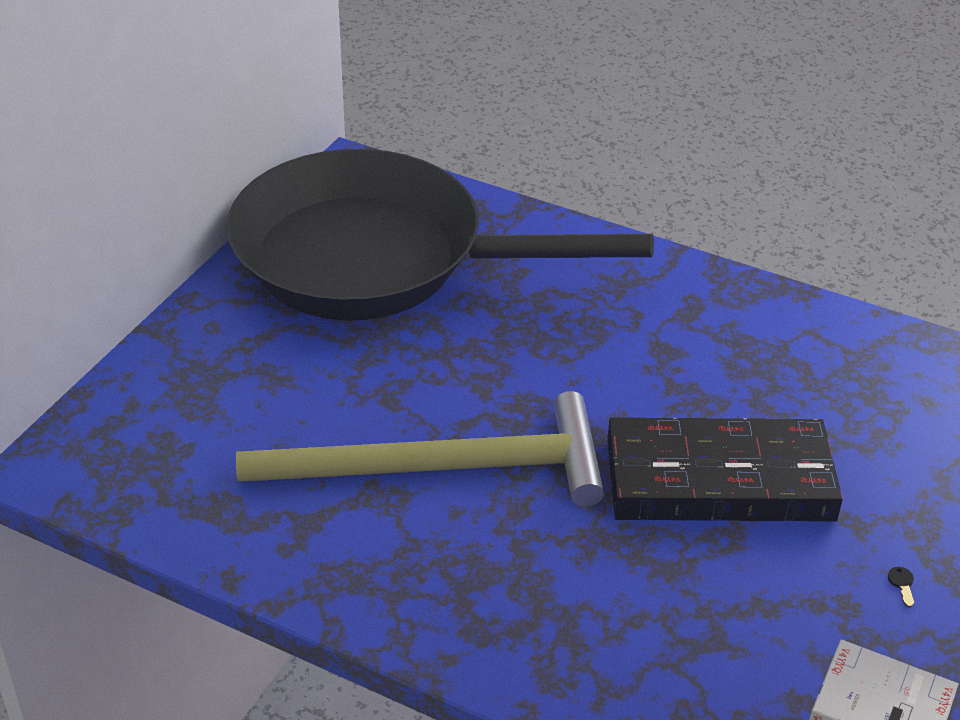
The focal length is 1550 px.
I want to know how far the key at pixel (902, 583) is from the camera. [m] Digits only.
1.20

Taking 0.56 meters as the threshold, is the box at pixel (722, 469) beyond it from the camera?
Yes

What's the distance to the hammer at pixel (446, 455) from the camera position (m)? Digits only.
1.27

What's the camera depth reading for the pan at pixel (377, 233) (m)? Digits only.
1.53

